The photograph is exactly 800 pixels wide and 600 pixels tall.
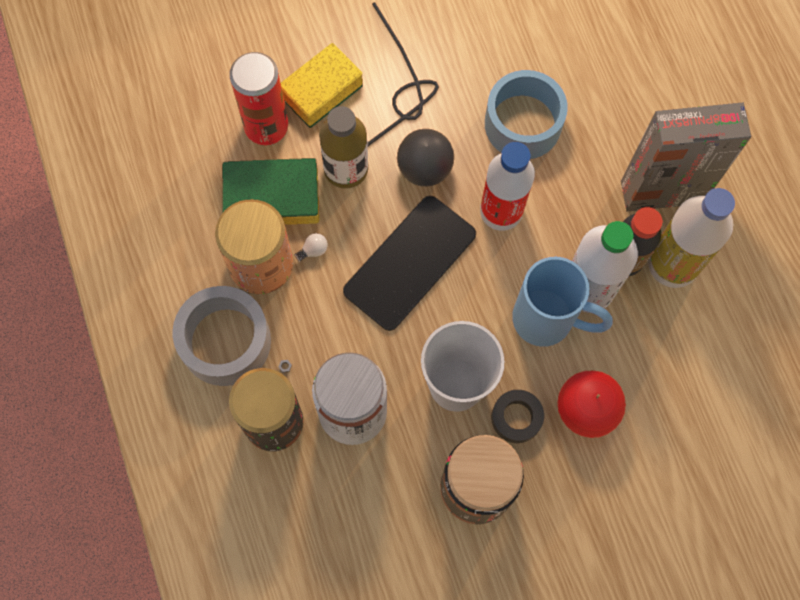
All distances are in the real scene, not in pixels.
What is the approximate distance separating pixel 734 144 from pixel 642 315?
0.737 feet

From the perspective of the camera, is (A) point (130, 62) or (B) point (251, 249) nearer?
(B) point (251, 249)

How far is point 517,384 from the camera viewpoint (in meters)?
1.24

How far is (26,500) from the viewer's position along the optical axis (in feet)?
6.16

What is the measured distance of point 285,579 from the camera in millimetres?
1174

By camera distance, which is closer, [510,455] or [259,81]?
[510,455]

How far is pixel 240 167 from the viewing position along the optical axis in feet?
4.20

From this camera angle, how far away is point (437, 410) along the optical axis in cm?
122.9

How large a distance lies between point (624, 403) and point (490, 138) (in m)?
0.35

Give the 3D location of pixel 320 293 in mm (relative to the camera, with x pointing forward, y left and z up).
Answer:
(1267, 91, 7)

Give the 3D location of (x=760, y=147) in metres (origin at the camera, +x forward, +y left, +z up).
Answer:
(1.326, -0.430, 0.182)

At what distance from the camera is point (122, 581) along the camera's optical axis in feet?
6.03

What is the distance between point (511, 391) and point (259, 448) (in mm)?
282

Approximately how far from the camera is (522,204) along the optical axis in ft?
4.04

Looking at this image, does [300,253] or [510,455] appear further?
[300,253]

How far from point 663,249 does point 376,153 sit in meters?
0.35

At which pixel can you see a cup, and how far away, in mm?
(461,364), 1240 mm

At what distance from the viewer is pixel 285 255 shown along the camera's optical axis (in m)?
1.21
